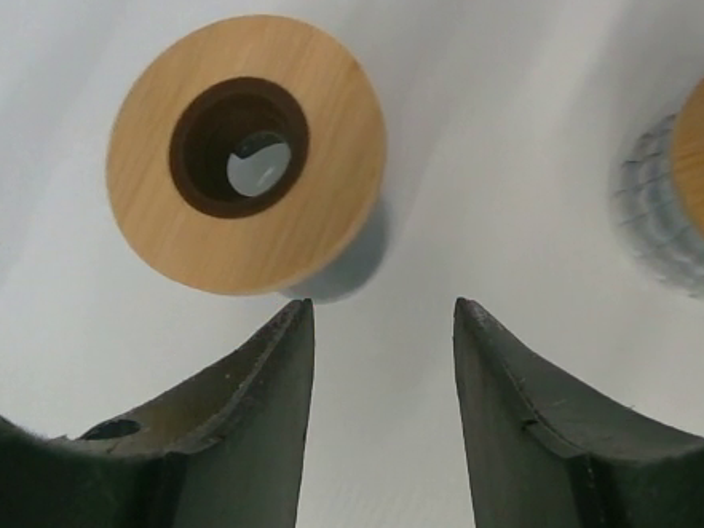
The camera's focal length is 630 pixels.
Depth check: is the spot at (395, 21) in front of the spot at (570, 346) from the camera's point of view? (Y/N) N
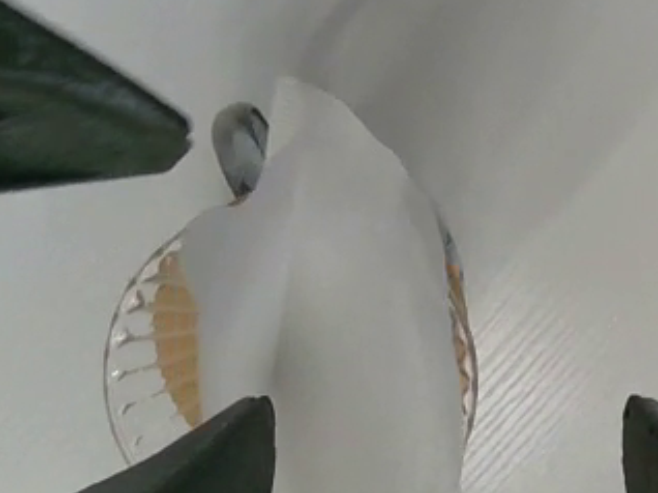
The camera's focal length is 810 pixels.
Depth check: is the spot at (174, 102) in front of the spot at (17, 123) from the camera's point of view? (Y/N) N
